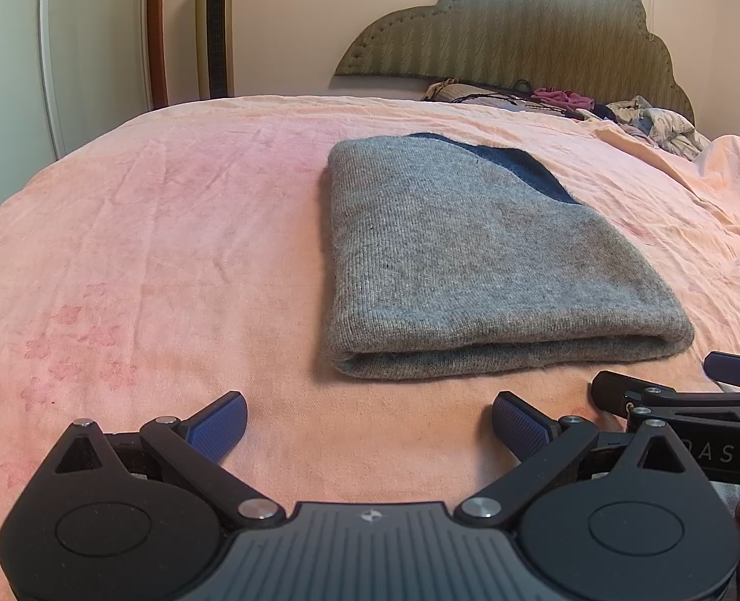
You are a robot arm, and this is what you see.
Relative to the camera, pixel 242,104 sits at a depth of 24 inches.
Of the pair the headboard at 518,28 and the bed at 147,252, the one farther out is the headboard.
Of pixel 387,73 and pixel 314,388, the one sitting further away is pixel 387,73.
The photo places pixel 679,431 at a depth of 4 inches.
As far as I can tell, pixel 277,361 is 6 inches from the camera.
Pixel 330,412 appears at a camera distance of 5 inches.
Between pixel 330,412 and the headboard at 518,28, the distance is 66 inches.
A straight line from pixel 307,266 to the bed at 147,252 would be 4 inches long.
